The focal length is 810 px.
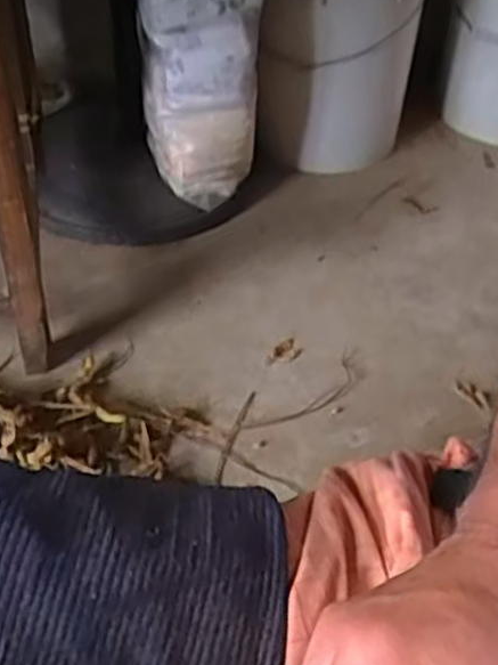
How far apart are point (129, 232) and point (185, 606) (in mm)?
919

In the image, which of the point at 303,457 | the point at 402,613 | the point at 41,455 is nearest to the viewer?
the point at 402,613

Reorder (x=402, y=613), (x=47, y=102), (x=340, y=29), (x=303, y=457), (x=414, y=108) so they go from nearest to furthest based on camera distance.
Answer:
(x=402, y=613) < (x=303, y=457) < (x=340, y=29) < (x=414, y=108) < (x=47, y=102)

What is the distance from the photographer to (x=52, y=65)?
1.530 metres

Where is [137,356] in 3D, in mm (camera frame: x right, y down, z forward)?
(-145, 31, 1050)

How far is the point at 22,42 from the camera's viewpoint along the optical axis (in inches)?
39.87

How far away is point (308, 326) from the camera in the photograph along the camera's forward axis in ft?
3.581

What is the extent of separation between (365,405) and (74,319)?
1.328 feet

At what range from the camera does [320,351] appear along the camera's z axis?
1058 millimetres

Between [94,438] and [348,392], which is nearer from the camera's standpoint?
[94,438]

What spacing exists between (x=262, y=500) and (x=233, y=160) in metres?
0.891

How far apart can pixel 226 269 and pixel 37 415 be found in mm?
376

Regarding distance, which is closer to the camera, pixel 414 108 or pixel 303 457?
pixel 303 457

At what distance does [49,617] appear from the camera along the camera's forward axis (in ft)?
1.115

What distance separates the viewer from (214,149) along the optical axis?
119.7 centimetres

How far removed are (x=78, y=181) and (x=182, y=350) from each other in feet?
1.208

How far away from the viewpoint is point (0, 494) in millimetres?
356

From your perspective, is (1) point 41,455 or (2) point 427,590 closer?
(2) point 427,590

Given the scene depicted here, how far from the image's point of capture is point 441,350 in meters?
1.067

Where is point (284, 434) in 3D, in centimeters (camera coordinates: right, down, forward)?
(4.0, 11.7, 96.0)

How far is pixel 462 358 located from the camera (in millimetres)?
1056

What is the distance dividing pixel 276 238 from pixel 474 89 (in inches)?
18.28

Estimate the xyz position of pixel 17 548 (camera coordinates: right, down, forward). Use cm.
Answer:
(-9.7, 8.9, 34.2)
